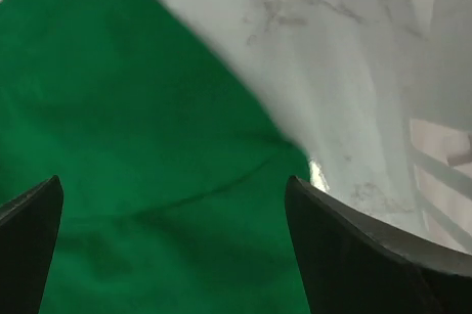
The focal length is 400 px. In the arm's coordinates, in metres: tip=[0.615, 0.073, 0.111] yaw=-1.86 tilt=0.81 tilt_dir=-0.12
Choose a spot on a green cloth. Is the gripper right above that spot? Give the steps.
Green cloth: at (80, 82)
Spot straight below the gripper: (199, 160)
Error right in the picture ≈ -0.071 m
Error up in the picture ≈ 0.046 m
Picture right, in the arm's axes = (cos(yaw), sin(yaw)) = (cos(-1.86), sin(-1.86)) = (-0.285, -0.958)
Picture up, in the arm's axes = (-sin(yaw), cos(yaw)) = (0.958, -0.285)
Move = error right × picture right + error up × picture up = -0.071 × (-0.285, -0.958) + 0.046 × (0.958, -0.285) = (0.064, 0.055) m
Target = tip + move = (0.615, 0.073) + (0.064, 0.055) = (0.679, 0.128) m
Length of the move = √(0.064² + 0.055²) = 0.084 m
Lined up (within 0.02 m)? 0.084 ≥ 0.02, so no
